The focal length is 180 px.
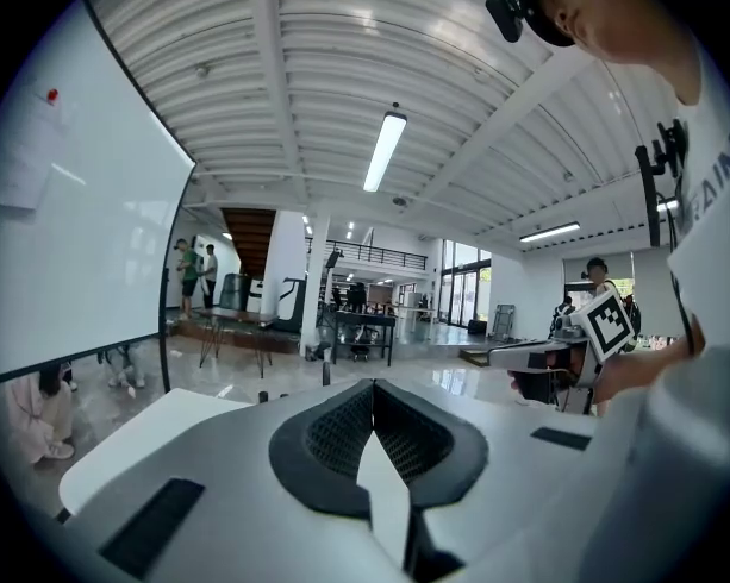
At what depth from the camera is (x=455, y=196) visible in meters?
2.62

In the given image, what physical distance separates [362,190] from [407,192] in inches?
30.72

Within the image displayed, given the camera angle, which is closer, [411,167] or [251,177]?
[411,167]

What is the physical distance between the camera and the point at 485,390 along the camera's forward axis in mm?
2116

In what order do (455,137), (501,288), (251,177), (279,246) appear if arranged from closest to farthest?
1. (455,137)
2. (251,177)
3. (279,246)
4. (501,288)

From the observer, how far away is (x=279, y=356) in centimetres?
286.9

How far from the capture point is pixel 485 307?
16.043ft

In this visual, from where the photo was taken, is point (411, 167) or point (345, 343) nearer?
point (411, 167)

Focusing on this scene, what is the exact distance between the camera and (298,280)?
3.53 meters

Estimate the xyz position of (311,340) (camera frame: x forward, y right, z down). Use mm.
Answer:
(3000, -927, 851)

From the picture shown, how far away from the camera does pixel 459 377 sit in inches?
103.34

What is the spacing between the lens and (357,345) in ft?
10.59

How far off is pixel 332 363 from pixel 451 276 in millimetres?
4389

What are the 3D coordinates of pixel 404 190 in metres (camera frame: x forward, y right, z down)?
(2.737, 0.641, -1.679)

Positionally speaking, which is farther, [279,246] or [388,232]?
[388,232]

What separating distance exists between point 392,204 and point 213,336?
4.04 m

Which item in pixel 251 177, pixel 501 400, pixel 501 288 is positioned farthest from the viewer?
pixel 501 288

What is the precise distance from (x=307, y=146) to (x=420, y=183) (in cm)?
170.0

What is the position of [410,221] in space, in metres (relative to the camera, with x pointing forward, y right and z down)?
(3.562, 0.935, -1.460)

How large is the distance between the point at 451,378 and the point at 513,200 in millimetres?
3133

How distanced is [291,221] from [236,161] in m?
1.92

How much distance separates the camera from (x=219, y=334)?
283.8 centimetres

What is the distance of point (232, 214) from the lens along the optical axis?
3461 mm
